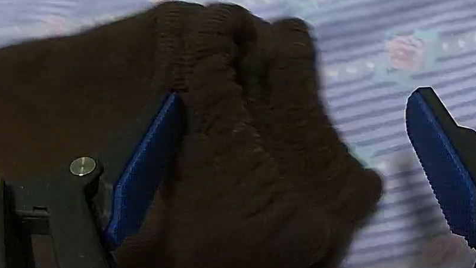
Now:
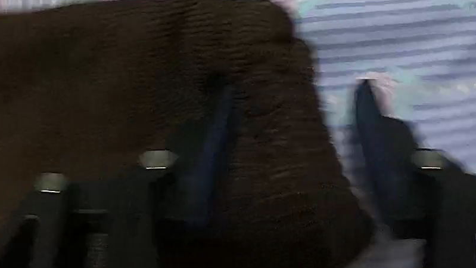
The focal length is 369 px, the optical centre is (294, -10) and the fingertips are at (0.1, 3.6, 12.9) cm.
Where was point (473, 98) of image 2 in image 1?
out of view
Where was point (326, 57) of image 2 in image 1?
[356, 29]
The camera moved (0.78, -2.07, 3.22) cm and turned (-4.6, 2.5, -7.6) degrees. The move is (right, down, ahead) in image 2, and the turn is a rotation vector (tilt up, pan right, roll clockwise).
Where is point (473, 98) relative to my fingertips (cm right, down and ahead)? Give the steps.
In image 1: out of view, so can't triangulate
Estimated depth ≈ 15.0 cm
Right of the camera ≈ 8.2 cm
Down from the camera ≈ 4.9 cm
From the fingertips = (right, down, depth) - fingertips = (8.2, 4.9, 15.0) - (0.1, 3.6, 12.9) = (8.1, 1.3, 2.1) cm
If I closed now, would that point be between the fingertips? no
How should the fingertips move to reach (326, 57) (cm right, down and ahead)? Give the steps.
In image 1: (356, 29)
Lens distortion: small
With the camera's turn undone = (356, 29) rotated by (4.6, -2.5, 7.6) degrees = (336, 6)
Disparity in y = 6 - 57 = -51 px
Pixels from centre = 6 - (-10) = 16 px
Depth = (focal length * move down - pixels from centre * move ahead) / disparity = (369 * (-2.07) - 16 * 3.22) / (-51) = (-763.83 - 51.52) / (-51) = -815.35 / (-51) = 16.0 cm
Right of the camera = (x - centre x) * depth / focal length = (326 - 294) * 16.0 / 369 = 1.4 cm
Down from the camera = (y - centre y) * depth / focal length = (57 - (-10)) * 16.0 / 369 = 2.9 cm
From the fingertips = (right, down, depth) - fingertips = (1.4, 2.9, 16.0) - (0.1, 3.6, 12.9) = (1.3, -0.7, 3.1) cm
If I closed now, would that point be between the fingertips? no
